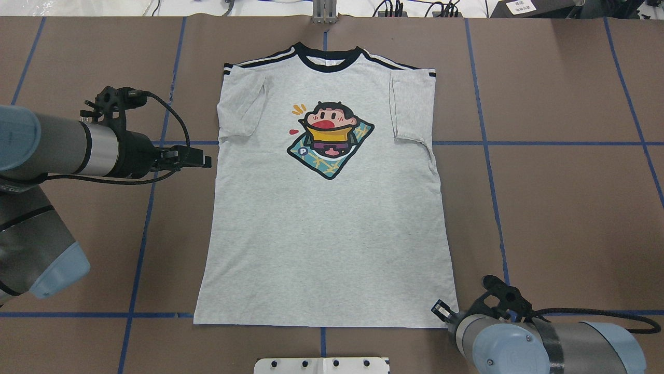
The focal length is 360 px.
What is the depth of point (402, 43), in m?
1.02
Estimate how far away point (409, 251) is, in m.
0.80
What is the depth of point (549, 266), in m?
0.80
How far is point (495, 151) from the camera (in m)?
0.90
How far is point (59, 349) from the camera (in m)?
0.73
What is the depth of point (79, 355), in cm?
72.3
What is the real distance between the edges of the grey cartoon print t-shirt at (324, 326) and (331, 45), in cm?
71.9
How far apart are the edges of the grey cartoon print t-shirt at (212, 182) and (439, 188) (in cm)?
53.7
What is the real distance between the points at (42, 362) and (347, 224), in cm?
66.5
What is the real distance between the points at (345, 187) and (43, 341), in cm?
69.8
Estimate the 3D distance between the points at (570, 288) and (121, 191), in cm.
103.4
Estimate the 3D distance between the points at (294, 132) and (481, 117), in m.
0.48
